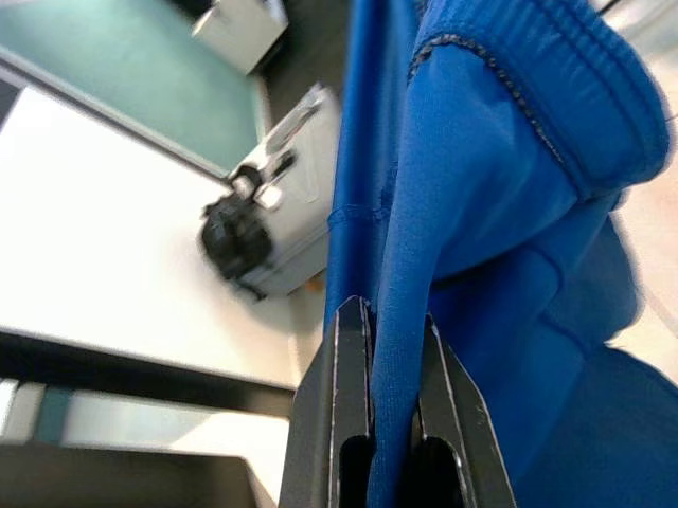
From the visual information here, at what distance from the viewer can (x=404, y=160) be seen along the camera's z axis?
82 millimetres

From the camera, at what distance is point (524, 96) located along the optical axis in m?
0.09

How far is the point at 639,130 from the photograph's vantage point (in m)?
0.09

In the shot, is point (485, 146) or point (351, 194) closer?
point (485, 146)

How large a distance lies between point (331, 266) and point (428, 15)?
6.5 cm

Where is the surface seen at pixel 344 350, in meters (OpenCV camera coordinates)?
(0.000, 0.018, 0.081)

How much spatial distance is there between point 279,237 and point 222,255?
0.16m

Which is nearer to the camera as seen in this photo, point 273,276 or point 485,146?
point 485,146

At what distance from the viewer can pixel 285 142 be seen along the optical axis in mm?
1244

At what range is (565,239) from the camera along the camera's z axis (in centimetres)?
11.8

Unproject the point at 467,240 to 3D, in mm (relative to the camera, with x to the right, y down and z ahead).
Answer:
(28, -3, 96)

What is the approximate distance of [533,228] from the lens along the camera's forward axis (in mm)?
106

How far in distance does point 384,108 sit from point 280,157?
1.12m

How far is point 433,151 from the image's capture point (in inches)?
3.14

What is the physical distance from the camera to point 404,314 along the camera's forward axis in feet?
0.23

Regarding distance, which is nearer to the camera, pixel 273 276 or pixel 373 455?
pixel 373 455

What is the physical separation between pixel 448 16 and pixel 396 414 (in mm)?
76

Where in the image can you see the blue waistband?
(477,191)
